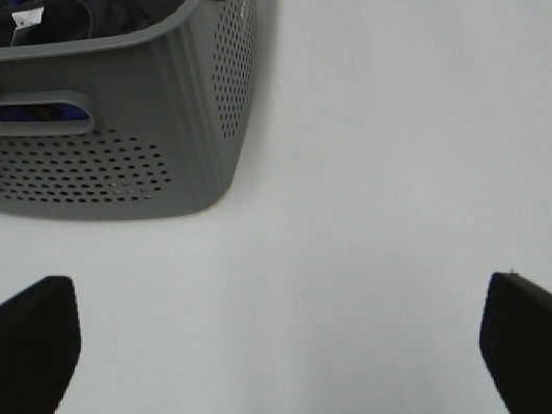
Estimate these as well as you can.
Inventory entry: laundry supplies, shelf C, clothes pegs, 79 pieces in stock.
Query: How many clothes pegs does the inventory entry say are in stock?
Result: The entry lists 79 pieces in stock.
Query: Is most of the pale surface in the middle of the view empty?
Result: Yes, it's mostly clear.
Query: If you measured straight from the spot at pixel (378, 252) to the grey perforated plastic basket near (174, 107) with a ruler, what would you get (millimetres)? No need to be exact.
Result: Roughly 194 millimeters in a straight line.
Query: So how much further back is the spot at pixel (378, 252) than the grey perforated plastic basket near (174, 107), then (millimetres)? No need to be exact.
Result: Looks like 81 millimeters.
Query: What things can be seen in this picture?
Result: A grey basket with dark fabric items inside, a pale surface, and two black gripper fingers.
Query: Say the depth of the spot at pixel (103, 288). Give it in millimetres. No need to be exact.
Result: The camera is 408 millimeters from the spot at pixel (103, 288).
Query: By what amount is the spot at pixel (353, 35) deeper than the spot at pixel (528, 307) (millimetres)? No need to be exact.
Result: By about 454 millimeters.
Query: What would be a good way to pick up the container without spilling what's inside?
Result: Keep it level and lift by the handles.
